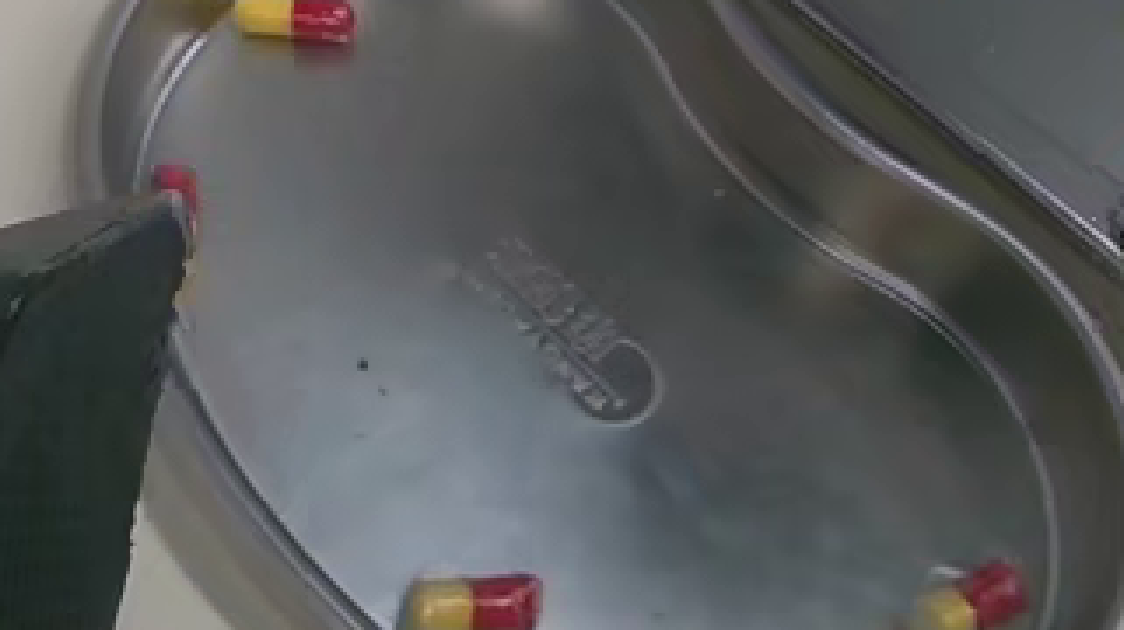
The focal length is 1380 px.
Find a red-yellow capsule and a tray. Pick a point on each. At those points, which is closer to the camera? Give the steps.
Red-yellow capsule: pixel (449, 607), depth ≈ 18.1 cm
Tray: pixel (569, 302), depth ≈ 21.7 cm
Comparison: 18.1 < 21.7
Closer: red-yellow capsule
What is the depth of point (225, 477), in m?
0.175
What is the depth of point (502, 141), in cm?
23.4
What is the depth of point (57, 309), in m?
0.078
